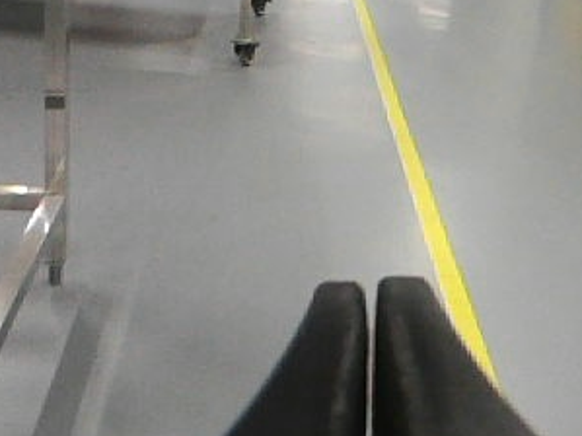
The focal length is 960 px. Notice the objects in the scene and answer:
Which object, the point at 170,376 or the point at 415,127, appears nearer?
the point at 170,376

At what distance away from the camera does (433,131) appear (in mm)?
2923

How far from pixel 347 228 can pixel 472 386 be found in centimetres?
220.2

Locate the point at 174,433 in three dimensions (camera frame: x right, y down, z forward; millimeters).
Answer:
(-180, 335, 1593)

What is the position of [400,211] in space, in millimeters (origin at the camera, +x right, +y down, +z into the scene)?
(273, -16, 2396)

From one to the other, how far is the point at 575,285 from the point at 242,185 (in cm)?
82.9

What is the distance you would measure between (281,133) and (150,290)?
3.289 ft

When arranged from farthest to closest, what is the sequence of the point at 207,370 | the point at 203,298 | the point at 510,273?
the point at 510,273
the point at 203,298
the point at 207,370

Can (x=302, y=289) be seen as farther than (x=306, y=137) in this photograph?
No

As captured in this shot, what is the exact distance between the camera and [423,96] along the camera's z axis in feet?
10.60

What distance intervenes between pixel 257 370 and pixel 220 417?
14.2 cm

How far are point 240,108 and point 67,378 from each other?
4.733ft

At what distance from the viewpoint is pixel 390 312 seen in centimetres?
10.9

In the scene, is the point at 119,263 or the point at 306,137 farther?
the point at 306,137

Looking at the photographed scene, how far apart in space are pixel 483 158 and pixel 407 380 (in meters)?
2.75

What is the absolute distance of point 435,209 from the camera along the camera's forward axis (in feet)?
7.95

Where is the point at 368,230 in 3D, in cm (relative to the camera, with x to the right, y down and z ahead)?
(18.6, 3.1, 229.0)

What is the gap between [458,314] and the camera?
198.3 centimetres

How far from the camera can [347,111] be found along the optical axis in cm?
302.0

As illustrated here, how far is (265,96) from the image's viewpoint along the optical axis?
3.08m

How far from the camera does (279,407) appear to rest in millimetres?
90

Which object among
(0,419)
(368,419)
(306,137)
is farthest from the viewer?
(306,137)

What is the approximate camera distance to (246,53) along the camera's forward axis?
10.894 ft
